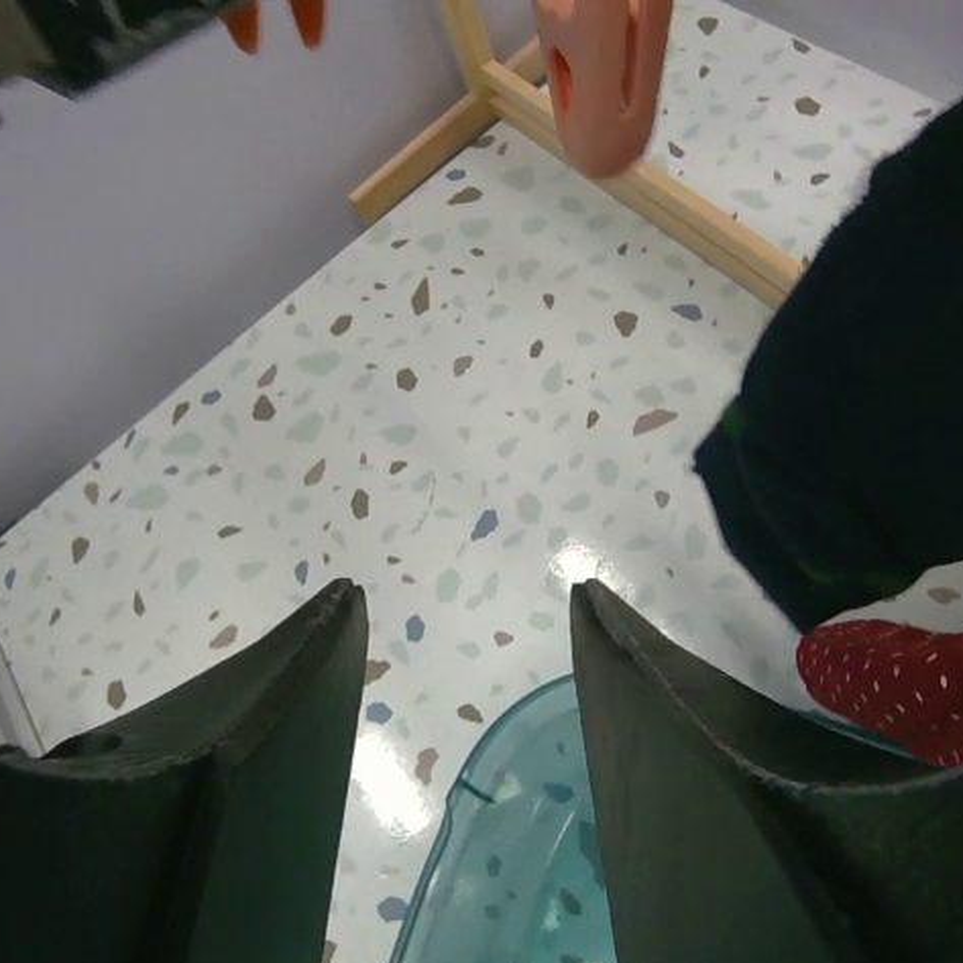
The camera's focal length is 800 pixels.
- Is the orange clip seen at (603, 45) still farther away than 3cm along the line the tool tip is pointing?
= Yes
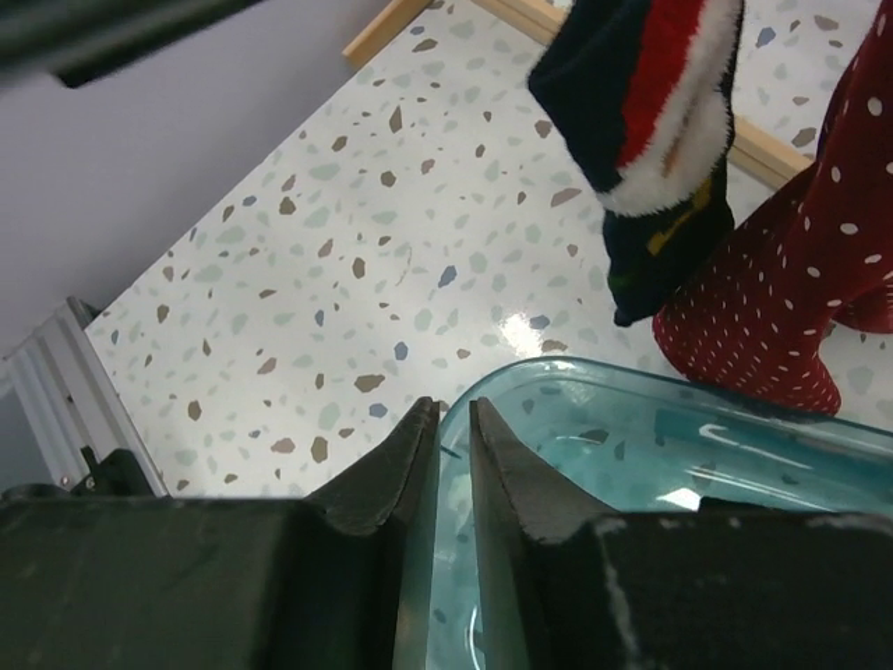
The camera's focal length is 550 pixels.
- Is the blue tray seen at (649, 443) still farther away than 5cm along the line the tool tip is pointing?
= Yes
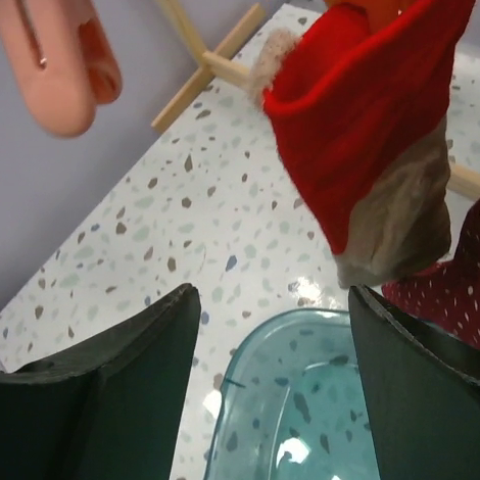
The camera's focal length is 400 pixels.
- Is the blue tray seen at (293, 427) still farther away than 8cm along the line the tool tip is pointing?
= No
